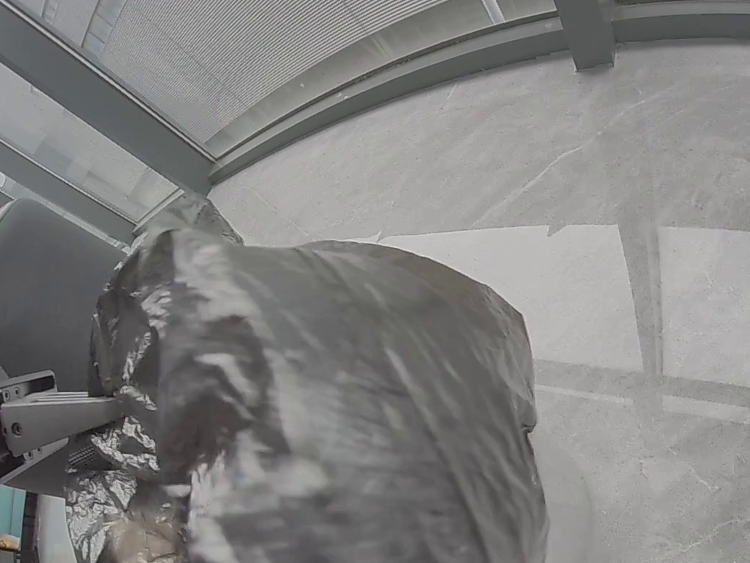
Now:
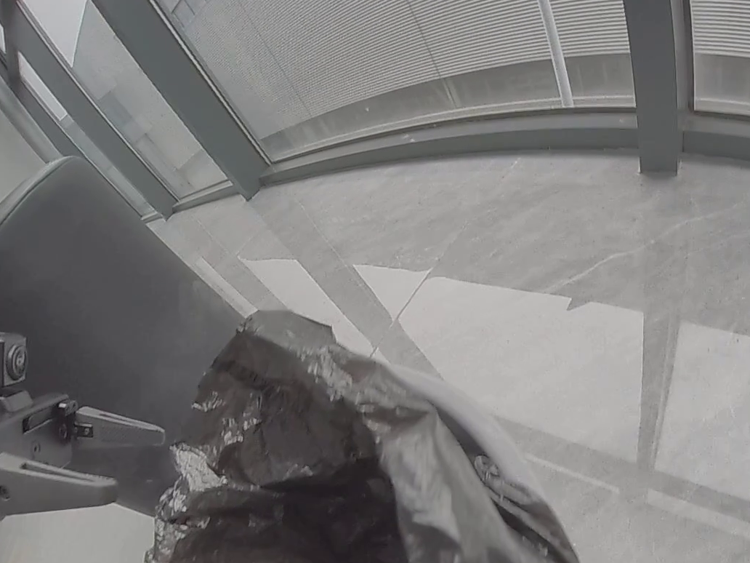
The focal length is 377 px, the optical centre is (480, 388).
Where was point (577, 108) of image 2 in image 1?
[503, 24]
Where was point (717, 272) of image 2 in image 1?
[669, 148]
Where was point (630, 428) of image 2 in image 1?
[608, 312]
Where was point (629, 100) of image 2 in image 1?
[551, 5]
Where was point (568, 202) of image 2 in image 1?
[510, 116]
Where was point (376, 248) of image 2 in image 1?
[333, 208]
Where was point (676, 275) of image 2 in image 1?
[628, 159]
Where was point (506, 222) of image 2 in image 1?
[453, 150]
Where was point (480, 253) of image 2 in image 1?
[433, 185]
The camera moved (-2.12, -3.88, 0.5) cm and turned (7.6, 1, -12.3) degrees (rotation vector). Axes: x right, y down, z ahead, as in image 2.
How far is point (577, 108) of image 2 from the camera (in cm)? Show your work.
Match in image 1: (503, 24)
Lens distortion: too large to triangulate
Depth: about 63.9 cm
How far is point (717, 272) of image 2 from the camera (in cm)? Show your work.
Match in image 1: (669, 148)
Lens distortion: too large to triangulate
Depth: about 41.1 cm
